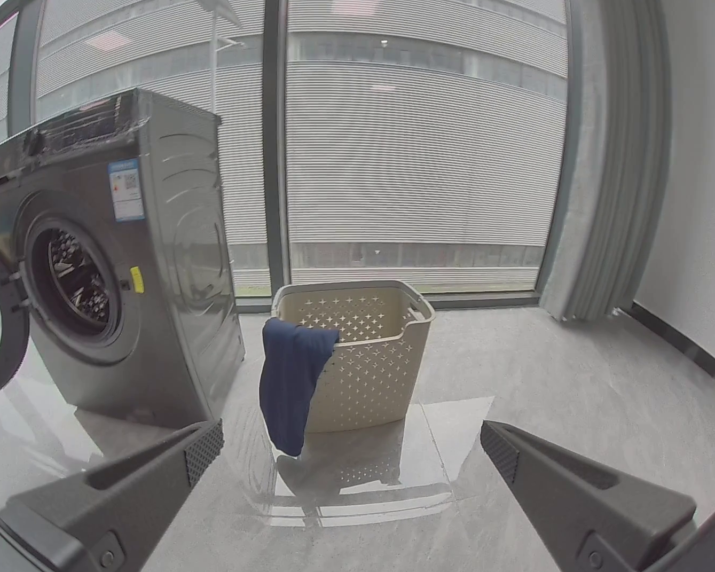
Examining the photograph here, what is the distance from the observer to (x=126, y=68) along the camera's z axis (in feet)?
2.61

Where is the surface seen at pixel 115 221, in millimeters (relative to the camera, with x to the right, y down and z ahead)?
(-456, -121, 405)

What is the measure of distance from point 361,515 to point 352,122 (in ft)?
4.39

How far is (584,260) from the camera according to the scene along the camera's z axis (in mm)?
1108

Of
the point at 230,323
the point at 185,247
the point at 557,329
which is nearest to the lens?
the point at 185,247

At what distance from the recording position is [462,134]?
113.8cm

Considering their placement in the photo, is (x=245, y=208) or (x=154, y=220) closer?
(x=154, y=220)

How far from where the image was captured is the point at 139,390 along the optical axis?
578mm

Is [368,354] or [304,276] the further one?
[304,276]

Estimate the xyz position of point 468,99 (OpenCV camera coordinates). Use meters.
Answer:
(0.515, -0.850, 1.071)

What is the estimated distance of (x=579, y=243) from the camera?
1.09 metres

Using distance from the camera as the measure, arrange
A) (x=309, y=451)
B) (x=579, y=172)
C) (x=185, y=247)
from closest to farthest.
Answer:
(x=185, y=247) → (x=309, y=451) → (x=579, y=172)

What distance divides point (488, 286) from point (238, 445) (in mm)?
1405

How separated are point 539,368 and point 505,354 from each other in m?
0.15

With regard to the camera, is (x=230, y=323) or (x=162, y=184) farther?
(x=230, y=323)

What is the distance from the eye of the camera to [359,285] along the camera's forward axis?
31.94 inches

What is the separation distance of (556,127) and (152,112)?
1.69 metres

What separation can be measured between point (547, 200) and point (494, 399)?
1.13 metres

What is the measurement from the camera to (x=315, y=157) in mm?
1123

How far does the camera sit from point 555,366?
0.97 meters

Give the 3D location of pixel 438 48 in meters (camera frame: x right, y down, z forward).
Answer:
(0.367, -1.042, 0.964)

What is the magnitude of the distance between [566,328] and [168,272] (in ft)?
5.43

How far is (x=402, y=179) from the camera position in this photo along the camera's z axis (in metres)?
1.20
